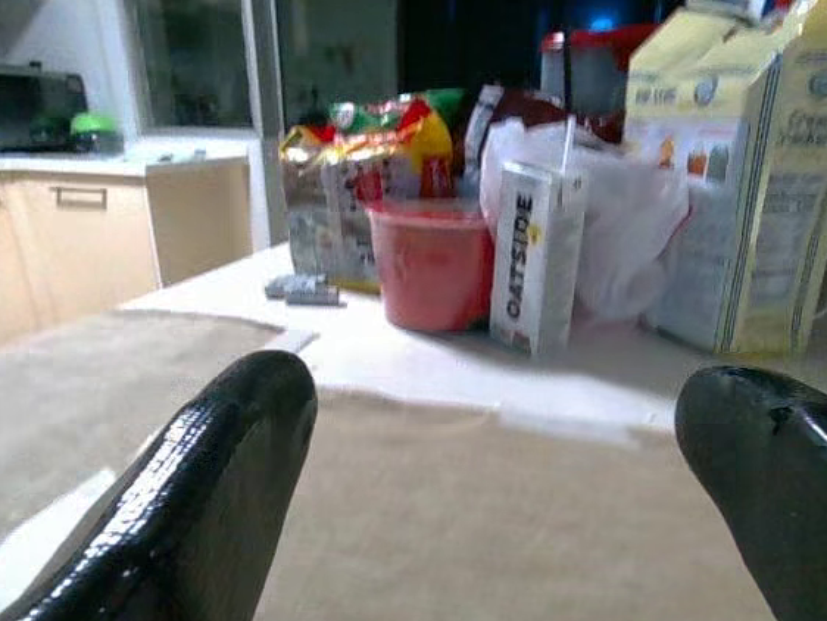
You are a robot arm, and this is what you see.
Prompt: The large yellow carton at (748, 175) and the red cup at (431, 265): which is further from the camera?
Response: The red cup

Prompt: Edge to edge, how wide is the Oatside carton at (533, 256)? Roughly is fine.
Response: About 5 cm

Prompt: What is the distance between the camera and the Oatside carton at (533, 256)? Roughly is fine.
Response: About 36 cm

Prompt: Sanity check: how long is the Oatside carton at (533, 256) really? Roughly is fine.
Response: About 12 cm

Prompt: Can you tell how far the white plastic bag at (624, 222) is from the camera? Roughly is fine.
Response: About 36 cm

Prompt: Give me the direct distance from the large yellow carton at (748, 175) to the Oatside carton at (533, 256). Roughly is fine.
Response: About 13 cm

